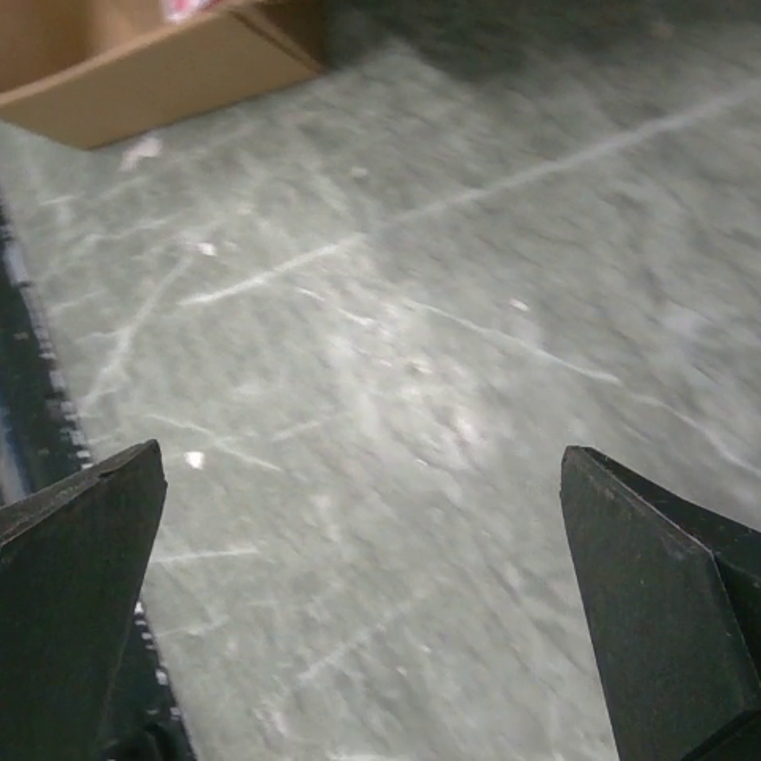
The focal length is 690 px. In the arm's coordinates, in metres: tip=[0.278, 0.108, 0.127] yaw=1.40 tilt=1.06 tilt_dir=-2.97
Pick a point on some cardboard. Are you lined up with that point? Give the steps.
Cardboard: at (102, 72)
Spot straight below the gripper: (543, 455)
Error right in the picture ≈ -0.183 m
Error up in the picture ≈ 0.174 m
Picture right, in the arm's axes = (cos(yaw), sin(yaw)) = (cos(1.40), sin(1.40)) = (0.170, 0.985)
Picture up, in the arm's axes = (-sin(yaw), cos(yaw)) = (-0.985, 0.170)
Move = error right * picture right + error up * picture up = -0.183 * (0.170, 0.985) + 0.174 * (-0.985, 0.170) = (-0.202, -0.151) m
Goal = tip + move = (0.278, 0.108) + (-0.202, -0.151) = (0.076, -0.043) m
Length of the move = sqrt((-0.202)^2 + (-0.151)^2) = 0.252 m
Lined up (within 0.02 m)? 0.252 >= 0.02, so no
